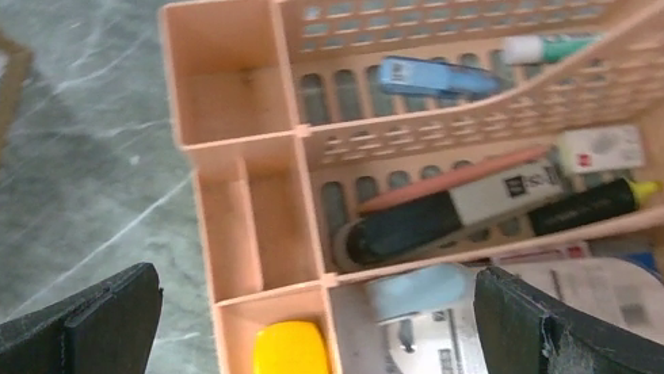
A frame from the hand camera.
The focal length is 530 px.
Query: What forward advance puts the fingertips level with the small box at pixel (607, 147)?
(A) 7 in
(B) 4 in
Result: A
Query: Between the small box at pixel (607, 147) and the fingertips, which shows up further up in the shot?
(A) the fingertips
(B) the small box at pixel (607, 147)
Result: B
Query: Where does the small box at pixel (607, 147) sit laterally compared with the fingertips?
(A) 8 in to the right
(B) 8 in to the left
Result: A
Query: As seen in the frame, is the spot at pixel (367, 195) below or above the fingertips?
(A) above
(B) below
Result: A
